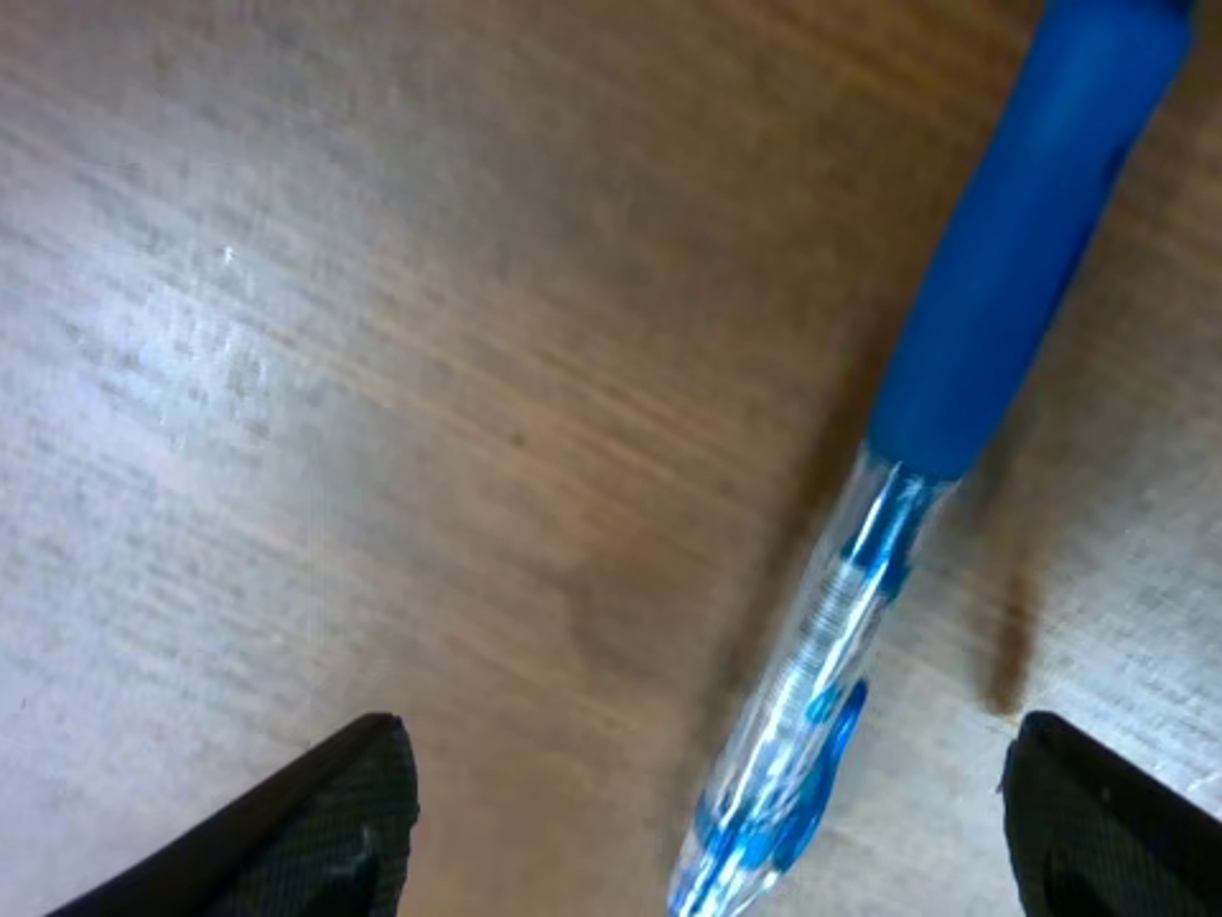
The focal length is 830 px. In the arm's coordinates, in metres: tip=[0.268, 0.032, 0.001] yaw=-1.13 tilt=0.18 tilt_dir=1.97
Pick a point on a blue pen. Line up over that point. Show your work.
Blue pen: pixel (1111, 42)
Where the gripper would land: (734, 668)
Error right in the picture ≈ 0.030 m
Error up in the picture ≈ 0.073 m
Picture right, in the arm's axes = (cos(yaw), sin(yaw)) = (cos(-1.13), sin(-1.13)) = (0.427, -0.904)
Picture up, in the arm's axes = (-sin(yaw), cos(yaw)) = (0.904, 0.427)
Move = error right · picture right + error up · picture up = 0.030 · (0.427, -0.904) + 0.073 · (0.904, 0.427) = (0.079, 0.004) m
Target = tip + move = (0.268, 0.032) + (0.079, 0.004) = (0.347, 0.036) m
Distance to move = √(0.079² + 0.004²) = 0.079 m
Lined up before moving (within 0.02 m)? 0.079 ≥ 0.02, so no
